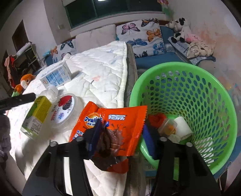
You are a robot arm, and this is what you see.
The Euclidean distance from the crumpled orange Ovaltine wrapper at pixel 120,120 to the green basket at pixel 135,90 measures 74 millimeters.
The distance from the camera to the green basket at pixel 135,90 is 168 millimeters.
From where the picture was taken, the crumpled orange Ovaltine wrapper at pixel 120,120 is about 113 millimeters away.
The white roll at pixel 182,125 is at a depth of 279 millimeters.
Of the spot at 64,48 and the spot at 113,52, the more distant from the viewpoint is the spot at 64,48.
In terms of distance to the camera, between the spot at 172,113 and the spot at 126,83 the larger belongs to the spot at 172,113.
The spot at 152,104 has a depth from the camera of 277 millimeters.
In this image, the depth of the spot at 180,105 is roughly 295 millimeters.
